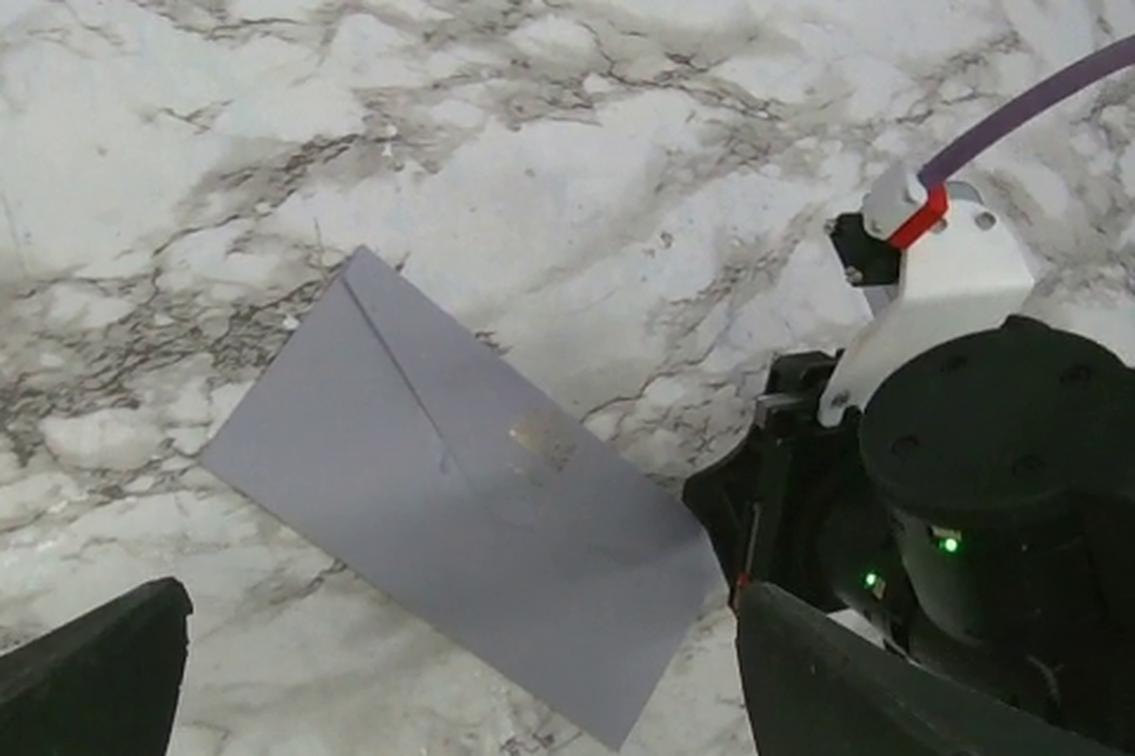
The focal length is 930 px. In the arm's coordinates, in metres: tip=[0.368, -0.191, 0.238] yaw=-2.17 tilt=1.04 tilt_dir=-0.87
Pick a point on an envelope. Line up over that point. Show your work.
Envelope: at (448, 488)
Going straight down, the gripper lands at: (242, 597)
Gap right in the image: about 0.082 m
Gap up in the image: about 0.044 m
Image right, in the arm's axes = (cos(yaw), sin(yaw)) = (cos(-2.17), sin(-2.17)) = (-0.564, -0.826)
Image up, in the arm's axes = (-sin(yaw), cos(yaw)) = (0.826, -0.564)
Move = gap right * image right + gap up * image up = 0.082 * (-0.564, -0.826) + 0.044 * (0.826, -0.564) = (-0.010, -0.093) m
Goal = tip + move = (0.368, -0.191) + (-0.010, -0.093) = (0.358, -0.284) m
Length of the move = sqrt((-0.010)^2 + (-0.093)^2) = 0.094 m
Already lined up (within 0.02 m)? 0.094 >= 0.02, so no
